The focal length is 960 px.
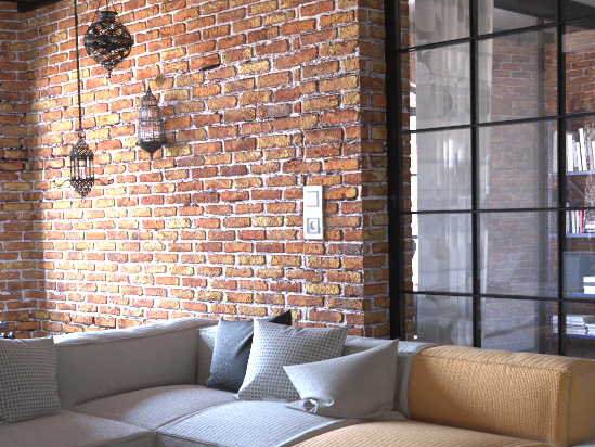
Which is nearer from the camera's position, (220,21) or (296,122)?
(296,122)

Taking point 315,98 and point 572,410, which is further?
point 315,98

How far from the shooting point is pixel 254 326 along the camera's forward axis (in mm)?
4376

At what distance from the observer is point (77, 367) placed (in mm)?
4304

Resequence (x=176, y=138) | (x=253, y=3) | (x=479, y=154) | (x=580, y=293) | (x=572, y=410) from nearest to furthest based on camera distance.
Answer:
1. (x=572, y=410)
2. (x=580, y=293)
3. (x=479, y=154)
4. (x=253, y=3)
5. (x=176, y=138)

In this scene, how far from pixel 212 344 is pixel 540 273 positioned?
1622mm

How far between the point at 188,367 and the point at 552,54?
2.23 m

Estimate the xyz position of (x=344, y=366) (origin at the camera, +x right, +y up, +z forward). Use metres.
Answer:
(0.19, -0.57, 3.82)

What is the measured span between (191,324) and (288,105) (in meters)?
1.20

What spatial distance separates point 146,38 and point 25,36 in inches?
52.7

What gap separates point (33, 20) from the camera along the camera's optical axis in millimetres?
6422

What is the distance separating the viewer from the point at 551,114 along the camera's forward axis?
401 cm

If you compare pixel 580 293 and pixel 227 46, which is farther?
pixel 227 46

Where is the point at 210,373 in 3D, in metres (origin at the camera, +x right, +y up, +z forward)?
(-0.40, -0.70, 4.43)

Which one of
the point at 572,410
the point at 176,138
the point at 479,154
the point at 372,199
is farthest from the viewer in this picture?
the point at 176,138

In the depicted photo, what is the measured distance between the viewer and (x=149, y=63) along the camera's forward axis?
556 cm

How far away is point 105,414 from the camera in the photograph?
4046 mm

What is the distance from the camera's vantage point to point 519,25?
4104mm

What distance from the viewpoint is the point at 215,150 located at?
204 inches

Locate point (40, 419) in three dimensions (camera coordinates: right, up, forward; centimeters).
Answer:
(-104, -79, 383)

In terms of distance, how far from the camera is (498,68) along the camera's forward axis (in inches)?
165

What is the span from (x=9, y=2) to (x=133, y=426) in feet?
12.3

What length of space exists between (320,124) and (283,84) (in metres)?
0.32
